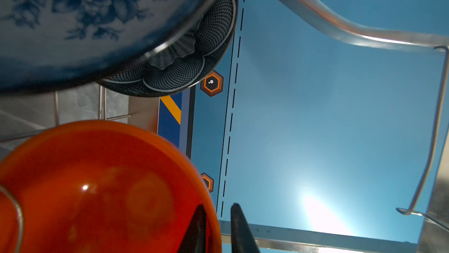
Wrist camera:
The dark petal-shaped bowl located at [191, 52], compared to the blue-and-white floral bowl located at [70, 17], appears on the right side in the image.
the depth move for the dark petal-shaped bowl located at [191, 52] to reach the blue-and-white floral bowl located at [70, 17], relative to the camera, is closer
